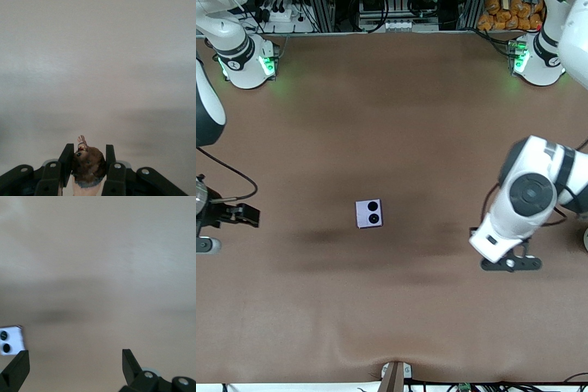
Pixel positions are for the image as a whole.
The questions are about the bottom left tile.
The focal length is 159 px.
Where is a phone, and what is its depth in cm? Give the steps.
Location: (10, 341)
Opposite edges: (8, 327), (12, 355)
Size in pixels = √((12 − 8)² + (355 − 327)²) = 28 px
True size ≈ 8.7 cm
Depth = focal length × true size / size in pixels = 159 × 8.7 / 28 = 49.4 cm
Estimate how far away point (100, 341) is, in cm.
45.4
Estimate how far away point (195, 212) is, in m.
0.380
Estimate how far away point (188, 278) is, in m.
0.402
